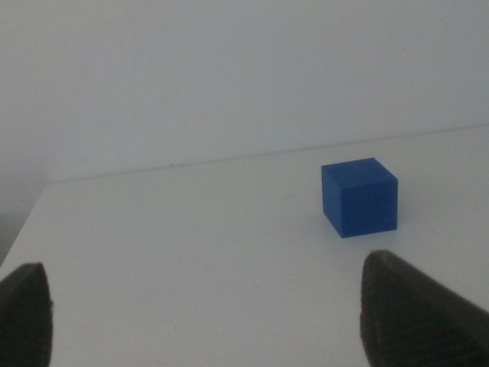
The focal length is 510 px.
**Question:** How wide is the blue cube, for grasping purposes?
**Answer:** 6.4 centimeters

